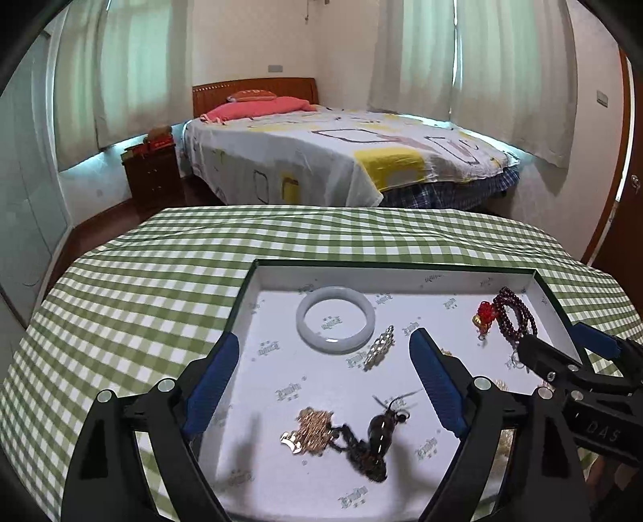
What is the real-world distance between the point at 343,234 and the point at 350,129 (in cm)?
60.1

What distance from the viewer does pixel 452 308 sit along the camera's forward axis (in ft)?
0.743

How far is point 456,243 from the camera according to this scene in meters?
0.302

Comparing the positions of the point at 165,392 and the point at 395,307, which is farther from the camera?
the point at 395,307

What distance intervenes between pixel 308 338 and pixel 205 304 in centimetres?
11.6

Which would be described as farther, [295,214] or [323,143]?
[323,143]

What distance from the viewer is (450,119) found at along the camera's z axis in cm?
138.9

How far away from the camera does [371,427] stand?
13.2 cm

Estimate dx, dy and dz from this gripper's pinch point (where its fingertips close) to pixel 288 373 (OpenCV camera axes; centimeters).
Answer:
(-2.7, 4.6, 4.6)

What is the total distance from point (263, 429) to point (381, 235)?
277 mm

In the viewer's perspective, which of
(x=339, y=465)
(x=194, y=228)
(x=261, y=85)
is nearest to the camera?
(x=339, y=465)

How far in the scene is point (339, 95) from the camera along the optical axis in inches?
82.12

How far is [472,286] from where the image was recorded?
238 mm

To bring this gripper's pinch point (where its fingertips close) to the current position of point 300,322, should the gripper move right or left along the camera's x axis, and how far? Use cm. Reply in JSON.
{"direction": "left", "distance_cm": 2.0}

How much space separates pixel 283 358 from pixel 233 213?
338 millimetres

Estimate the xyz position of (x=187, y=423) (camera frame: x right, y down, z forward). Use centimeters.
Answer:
(-4.5, 5.1, 6.0)

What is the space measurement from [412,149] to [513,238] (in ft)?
1.068

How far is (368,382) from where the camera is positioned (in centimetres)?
17.0

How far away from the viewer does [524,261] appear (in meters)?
0.281

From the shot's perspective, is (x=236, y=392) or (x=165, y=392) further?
(x=236, y=392)

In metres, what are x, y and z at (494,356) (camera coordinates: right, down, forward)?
(0.158, 0.082, 0.179)

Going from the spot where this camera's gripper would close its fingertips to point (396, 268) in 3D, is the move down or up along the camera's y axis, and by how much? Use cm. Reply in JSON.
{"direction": "up", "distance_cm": 3.5}

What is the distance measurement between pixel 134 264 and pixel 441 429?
0.408m

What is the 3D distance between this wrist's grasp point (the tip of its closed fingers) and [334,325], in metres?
0.086

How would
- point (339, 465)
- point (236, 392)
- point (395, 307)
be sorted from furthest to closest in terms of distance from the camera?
point (395, 307), point (236, 392), point (339, 465)

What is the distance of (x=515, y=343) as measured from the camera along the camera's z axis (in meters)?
0.186

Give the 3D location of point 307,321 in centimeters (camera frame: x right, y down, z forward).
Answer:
(-1.6, 4.8, 21.7)
